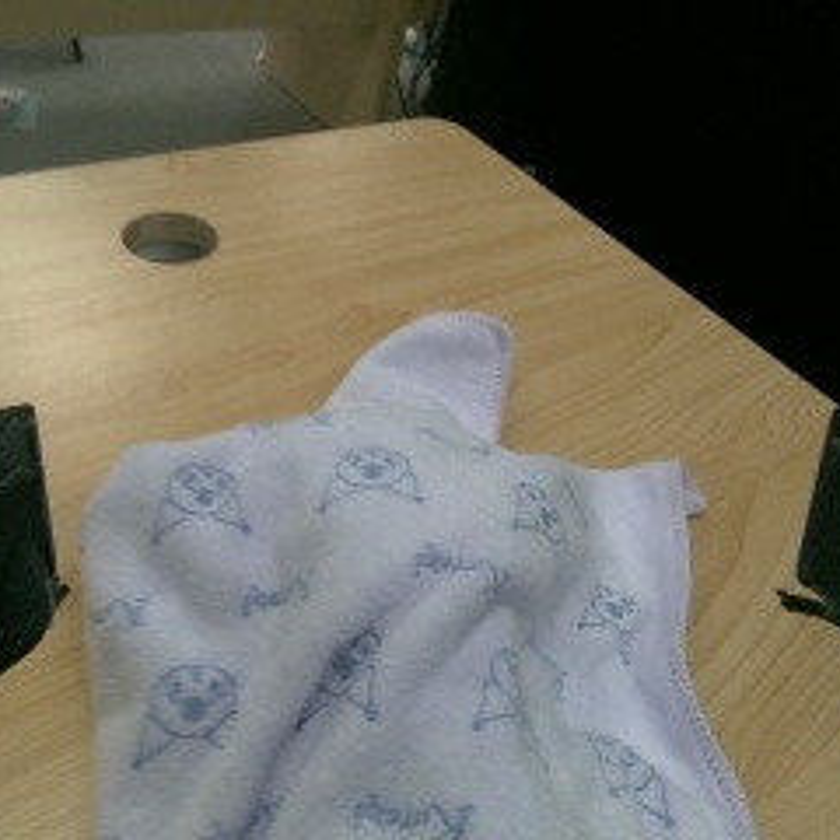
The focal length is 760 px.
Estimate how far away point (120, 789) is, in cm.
18.8
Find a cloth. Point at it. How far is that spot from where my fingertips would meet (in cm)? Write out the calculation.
Where the fingertips would meet: pixel (411, 470), depth ≈ 11.4 cm
Cloth: pixel (386, 593), depth ≈ 18.9 cm
Forward = object depth - fingertip depth = 18.9 - 11.4 = 7.5 cm
Right of the fingertips ≈ 0.0 cm
Down from the fingertips ≈ 3.5 cm
Distance = sqrt(forward^2 + right^2 + down^2) = sqrt(7.5^2 + 0.0^2 + 3.5^2) = 8.3 cm
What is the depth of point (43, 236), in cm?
38.3
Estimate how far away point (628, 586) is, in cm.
25.5
